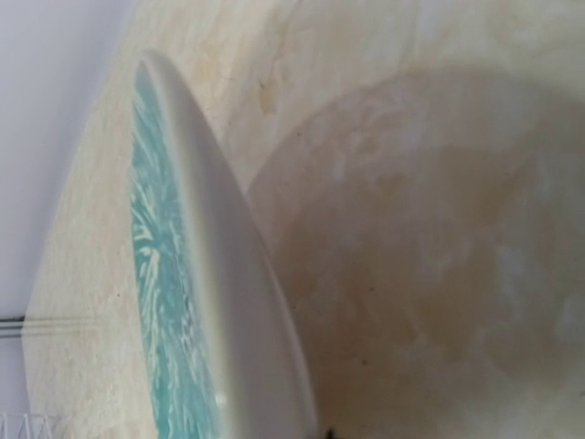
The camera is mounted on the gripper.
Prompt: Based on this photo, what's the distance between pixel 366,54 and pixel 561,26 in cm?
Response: about 7.7cm

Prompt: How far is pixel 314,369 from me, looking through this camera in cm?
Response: about 19.1cm

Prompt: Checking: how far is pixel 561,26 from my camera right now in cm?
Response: about 11.7cm

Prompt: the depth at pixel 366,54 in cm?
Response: about 17.7cm

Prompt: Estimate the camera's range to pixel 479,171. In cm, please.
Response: about 13.7cm

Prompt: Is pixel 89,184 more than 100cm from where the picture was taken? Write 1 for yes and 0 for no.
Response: 0

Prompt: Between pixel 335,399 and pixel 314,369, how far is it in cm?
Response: about 1.6cm

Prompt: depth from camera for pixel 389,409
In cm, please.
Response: about 15.8cm

